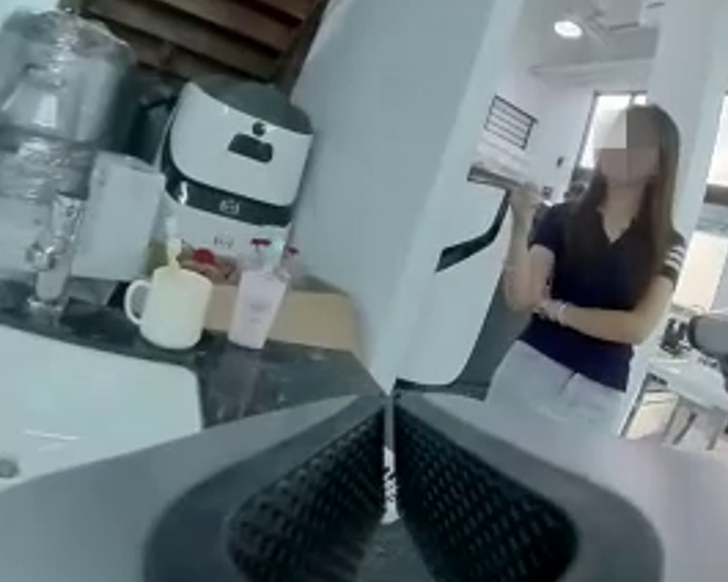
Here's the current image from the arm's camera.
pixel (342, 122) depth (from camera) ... 1631 mm
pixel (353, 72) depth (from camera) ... 1645 mm
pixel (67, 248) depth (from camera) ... 492 mm
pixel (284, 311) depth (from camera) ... 1015 mm
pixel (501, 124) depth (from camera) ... 6276 mm
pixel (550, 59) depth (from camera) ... 6263 mm
